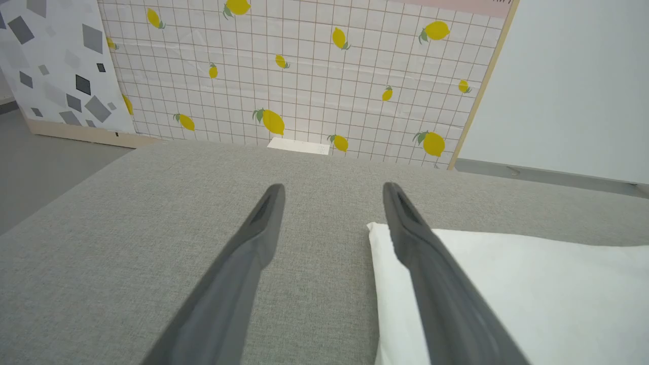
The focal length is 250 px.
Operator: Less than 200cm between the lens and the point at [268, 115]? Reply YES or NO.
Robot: YES
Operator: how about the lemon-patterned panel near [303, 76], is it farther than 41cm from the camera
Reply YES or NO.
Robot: YES
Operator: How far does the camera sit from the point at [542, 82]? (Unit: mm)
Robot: Its depth is about 897mm.
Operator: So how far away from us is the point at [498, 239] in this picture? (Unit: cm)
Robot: Estimated at 27.0cm.
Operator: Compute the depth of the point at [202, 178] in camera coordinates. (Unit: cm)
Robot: It's roughly 33.3cm from the lens.
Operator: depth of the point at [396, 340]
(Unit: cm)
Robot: 17.6cm.
